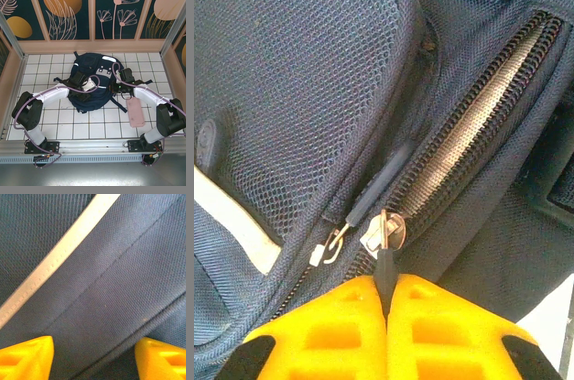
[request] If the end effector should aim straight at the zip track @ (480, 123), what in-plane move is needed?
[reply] right by 2.3 centimetres / up by 4.1 centimetres
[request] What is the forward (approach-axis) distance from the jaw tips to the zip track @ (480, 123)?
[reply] 1.7 centimetres
